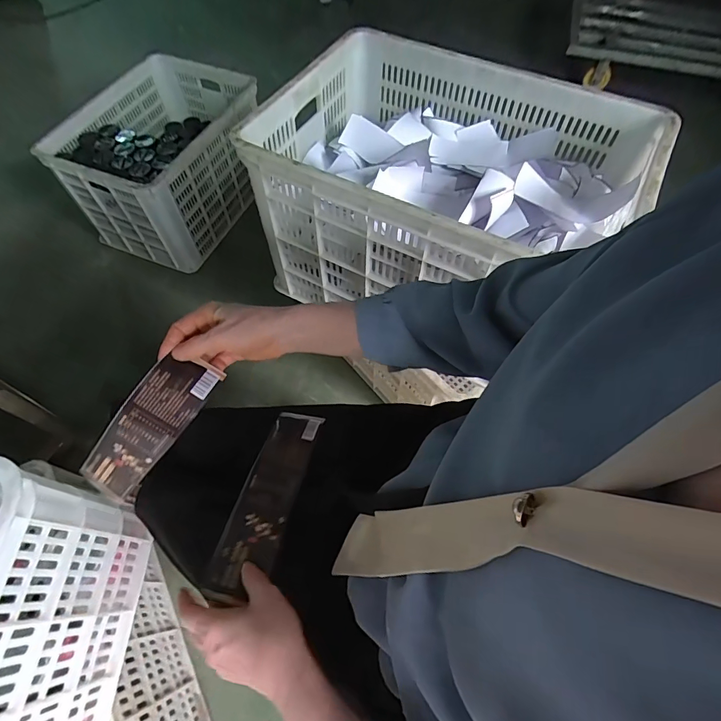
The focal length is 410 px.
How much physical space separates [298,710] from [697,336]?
0.382 metres

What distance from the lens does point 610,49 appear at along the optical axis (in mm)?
1724

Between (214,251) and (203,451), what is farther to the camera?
(214,251)

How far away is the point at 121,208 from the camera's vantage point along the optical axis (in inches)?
47.58

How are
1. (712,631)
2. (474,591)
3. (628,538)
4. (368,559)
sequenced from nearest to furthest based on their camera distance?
(712,631) → (628,538) → (474,591) → (368,559)

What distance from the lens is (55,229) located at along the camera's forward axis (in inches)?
55.19

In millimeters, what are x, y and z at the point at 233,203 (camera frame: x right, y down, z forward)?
(-446, -553, 1453)

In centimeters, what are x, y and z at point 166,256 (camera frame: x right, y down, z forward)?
(-64.1, -34.2, 136.0)

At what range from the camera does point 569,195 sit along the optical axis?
73.6cm

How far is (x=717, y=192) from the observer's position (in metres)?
0.248

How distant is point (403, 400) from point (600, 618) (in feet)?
3.040

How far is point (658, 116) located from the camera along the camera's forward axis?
0.669 meters

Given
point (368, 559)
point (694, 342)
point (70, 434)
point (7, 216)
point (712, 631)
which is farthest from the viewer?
point (7, 216)

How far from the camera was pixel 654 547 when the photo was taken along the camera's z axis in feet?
0.631

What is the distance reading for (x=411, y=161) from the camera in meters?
0.745

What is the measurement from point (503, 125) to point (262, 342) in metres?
0.706

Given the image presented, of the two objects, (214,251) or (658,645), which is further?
(214,251)

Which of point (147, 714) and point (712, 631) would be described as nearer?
point (712, 631)

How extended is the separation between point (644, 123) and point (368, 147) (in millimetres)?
479

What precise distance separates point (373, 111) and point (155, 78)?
0.997 meters

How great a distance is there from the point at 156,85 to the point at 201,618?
5.590 feet

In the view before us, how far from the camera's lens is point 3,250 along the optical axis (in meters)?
1.375

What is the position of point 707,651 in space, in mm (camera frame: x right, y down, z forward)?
(137, 115, 163)
